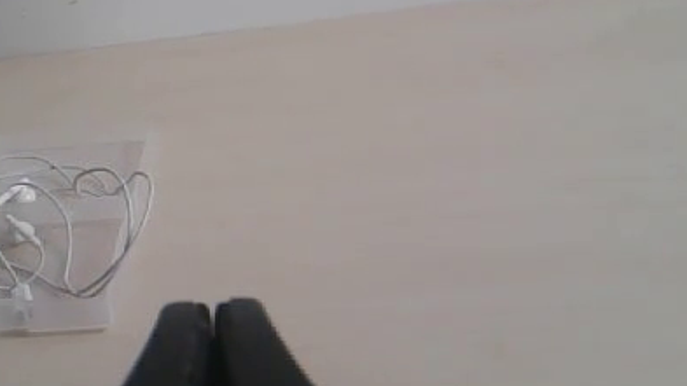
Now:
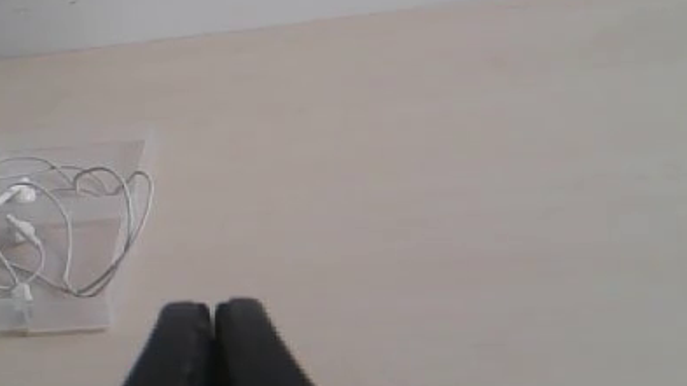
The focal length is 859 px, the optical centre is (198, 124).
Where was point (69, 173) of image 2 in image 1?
[69, 174]
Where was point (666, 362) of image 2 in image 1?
[666, 362]
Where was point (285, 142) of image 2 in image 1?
[285, 142]
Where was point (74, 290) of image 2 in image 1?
[74, 291]
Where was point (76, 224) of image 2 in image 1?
[75, 224]
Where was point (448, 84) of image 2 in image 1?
[447, 84]
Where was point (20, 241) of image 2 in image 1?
[19, 242]
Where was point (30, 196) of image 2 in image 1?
[30, 196]
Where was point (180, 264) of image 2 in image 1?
[180, 264]
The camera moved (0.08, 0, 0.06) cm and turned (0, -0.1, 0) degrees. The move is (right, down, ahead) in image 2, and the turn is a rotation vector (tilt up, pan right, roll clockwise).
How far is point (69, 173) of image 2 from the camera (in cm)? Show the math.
In image 1: (69, 174)
Lens distortion: small
Corrected for the turn = (69, 174) rotated by (0, 0.1, 0) degrees = (71, 174)
Parallax in x = 71 - 69 = 2 px, too small to triangulate
Estimated depth ≈ 54.2 cm
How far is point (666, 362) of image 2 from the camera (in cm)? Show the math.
In image 1: (666, 362)
Lens distortion: small
Corrected for the turn = (666, 362) rotated by (0, 0.1, 0) degrees = (668, 362)
Parallax in x = 668 - 666 = 2 px, too small to triangulate
Estimated depth ≈ 35.9 cm
